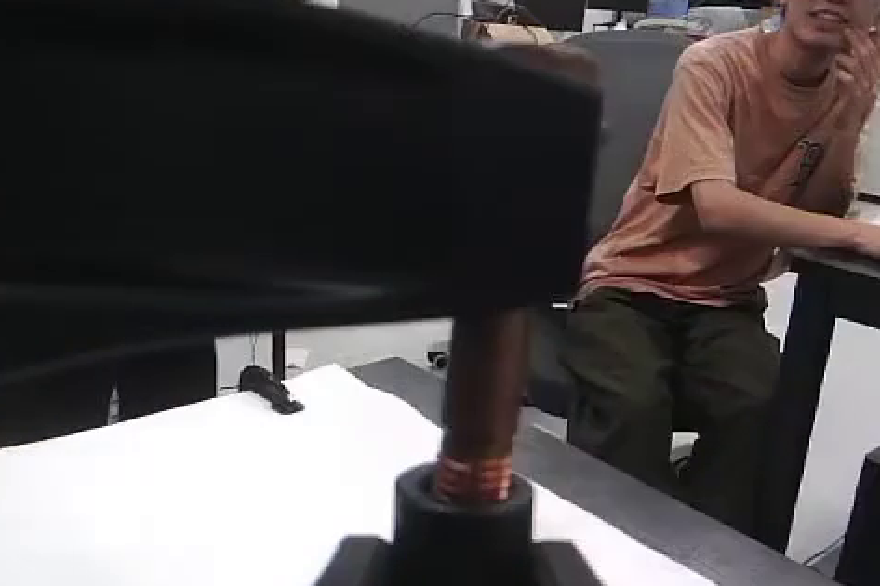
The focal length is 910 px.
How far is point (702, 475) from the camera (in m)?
1.457
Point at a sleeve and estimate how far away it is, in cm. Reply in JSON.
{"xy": [698, 108], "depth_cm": 151.8}
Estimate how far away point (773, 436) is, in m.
1.392
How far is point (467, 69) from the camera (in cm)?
8.6
